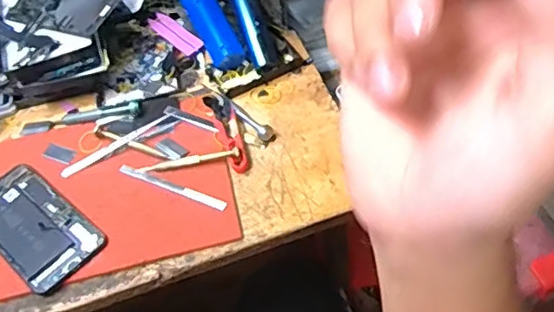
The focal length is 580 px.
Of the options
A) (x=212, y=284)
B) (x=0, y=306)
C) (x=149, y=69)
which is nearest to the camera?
(x=0, y=306)

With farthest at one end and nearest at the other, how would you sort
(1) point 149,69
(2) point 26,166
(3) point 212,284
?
(3) point 212,284, (1) point 149,69, (2) point 26,166

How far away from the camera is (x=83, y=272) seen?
20.93 inches

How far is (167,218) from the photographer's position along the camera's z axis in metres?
0.561

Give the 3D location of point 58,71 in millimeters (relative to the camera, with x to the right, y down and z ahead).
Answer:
(-244, -95, 648)

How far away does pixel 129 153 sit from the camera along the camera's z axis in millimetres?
617

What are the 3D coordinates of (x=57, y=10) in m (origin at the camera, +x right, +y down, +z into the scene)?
(-0.262, -0.173, 0.687)

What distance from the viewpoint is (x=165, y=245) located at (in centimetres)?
55.0

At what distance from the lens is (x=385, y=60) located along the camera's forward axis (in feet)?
0.638

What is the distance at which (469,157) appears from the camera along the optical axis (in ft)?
0.628

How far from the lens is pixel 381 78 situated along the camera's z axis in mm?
196

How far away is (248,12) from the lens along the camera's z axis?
0.679 metres

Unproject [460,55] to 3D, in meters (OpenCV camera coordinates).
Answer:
(0.069, -0.038, 0.214)

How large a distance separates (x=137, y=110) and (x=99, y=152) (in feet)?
0.205

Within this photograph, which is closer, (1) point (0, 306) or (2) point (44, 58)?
(1) point (0, 306)

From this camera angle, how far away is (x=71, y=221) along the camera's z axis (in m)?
0.567

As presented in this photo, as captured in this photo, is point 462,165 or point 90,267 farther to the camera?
point 90,267

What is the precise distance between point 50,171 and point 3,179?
0.045m

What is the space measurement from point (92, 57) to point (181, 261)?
267 mm

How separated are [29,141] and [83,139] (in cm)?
6.4

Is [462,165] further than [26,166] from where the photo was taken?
No

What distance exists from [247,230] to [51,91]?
30.4cm

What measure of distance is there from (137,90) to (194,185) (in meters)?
0.168
